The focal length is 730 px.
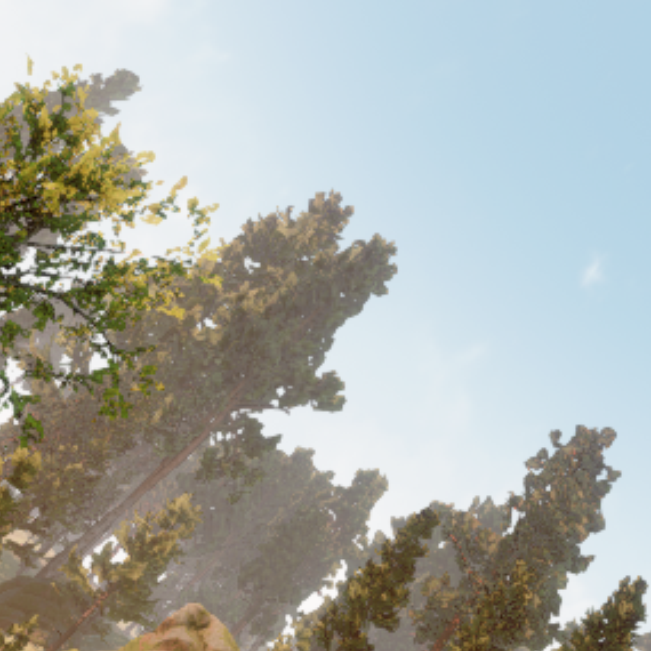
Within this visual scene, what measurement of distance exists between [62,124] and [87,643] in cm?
7163

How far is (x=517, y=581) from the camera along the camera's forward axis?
2247 inches

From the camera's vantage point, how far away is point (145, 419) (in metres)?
81.2

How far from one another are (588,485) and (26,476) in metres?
52.5

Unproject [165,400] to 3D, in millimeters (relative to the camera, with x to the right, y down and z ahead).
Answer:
(-15811, 7025, 81755)

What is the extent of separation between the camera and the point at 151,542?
2773 inches

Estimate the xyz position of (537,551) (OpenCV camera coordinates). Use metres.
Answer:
(20.49, 20.59, 69.72)

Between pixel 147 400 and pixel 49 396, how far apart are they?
10488mm

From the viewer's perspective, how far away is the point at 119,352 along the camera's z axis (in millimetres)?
28551

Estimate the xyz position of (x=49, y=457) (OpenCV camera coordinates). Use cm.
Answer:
(-2516, 1159, 7629)

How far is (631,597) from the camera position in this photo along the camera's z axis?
47.6 metres

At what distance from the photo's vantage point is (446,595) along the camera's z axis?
70.0m

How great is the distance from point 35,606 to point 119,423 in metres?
17.2

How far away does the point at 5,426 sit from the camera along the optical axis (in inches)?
3231

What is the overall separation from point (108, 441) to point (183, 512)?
11.7 metres

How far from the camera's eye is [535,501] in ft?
235

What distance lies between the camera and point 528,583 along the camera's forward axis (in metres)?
57.4
